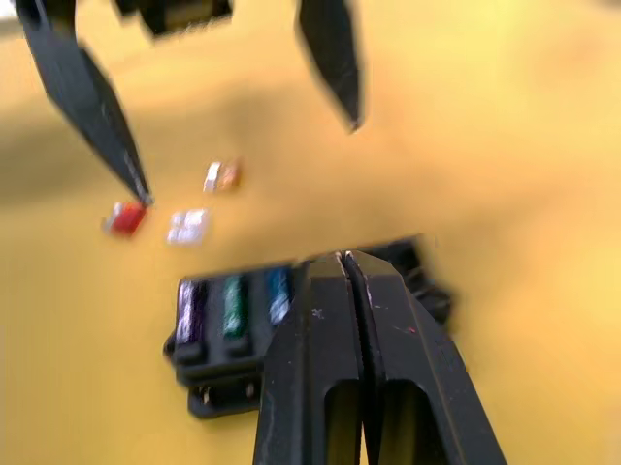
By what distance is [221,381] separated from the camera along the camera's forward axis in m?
0.12

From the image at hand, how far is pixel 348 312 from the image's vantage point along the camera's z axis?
6.8 centimetres

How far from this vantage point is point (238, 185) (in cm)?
18.9

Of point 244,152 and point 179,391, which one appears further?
point 244,152

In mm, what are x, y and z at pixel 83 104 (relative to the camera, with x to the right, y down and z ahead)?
(-67, -37, 109)

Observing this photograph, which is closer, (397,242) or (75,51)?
(75,51)

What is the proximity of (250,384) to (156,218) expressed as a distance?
0.316ft

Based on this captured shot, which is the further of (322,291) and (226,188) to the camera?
(226,188)

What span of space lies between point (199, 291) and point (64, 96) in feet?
0.24

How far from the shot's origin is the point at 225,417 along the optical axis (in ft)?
0.42

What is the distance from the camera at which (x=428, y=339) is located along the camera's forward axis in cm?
6.5

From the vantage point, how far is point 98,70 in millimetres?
113

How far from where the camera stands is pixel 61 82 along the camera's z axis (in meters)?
0.11

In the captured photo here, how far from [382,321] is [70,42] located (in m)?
0.12

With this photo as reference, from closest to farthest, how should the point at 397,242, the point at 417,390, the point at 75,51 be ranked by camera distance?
1. the point at 417,390
2. the point at 75,51
3. the point at 397,242

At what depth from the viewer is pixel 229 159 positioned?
20.0 cm

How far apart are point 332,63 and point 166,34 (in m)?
0.07

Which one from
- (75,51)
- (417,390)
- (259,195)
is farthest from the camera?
(259,195)

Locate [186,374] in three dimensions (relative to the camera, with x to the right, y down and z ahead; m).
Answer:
(-0.040, 0.045, 0.118)

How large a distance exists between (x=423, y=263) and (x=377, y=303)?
7.0cm

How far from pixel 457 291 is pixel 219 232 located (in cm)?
10.4

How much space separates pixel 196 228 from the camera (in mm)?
175

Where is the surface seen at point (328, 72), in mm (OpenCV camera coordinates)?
(6, -59, 139)
